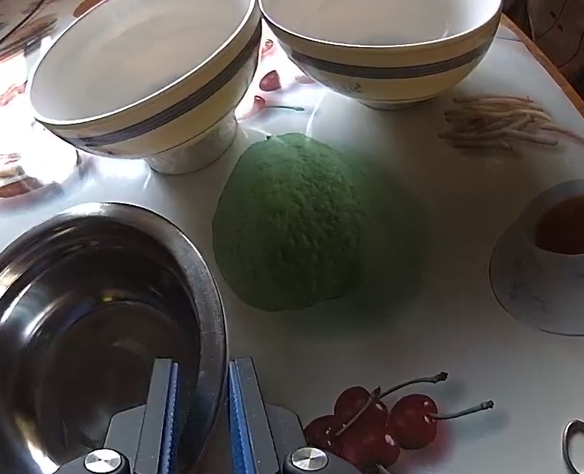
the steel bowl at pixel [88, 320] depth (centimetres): 16.9
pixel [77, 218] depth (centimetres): 15.9
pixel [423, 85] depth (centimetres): 17.0
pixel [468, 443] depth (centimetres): 13.4
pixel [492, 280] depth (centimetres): 16.3
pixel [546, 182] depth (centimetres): 18.0
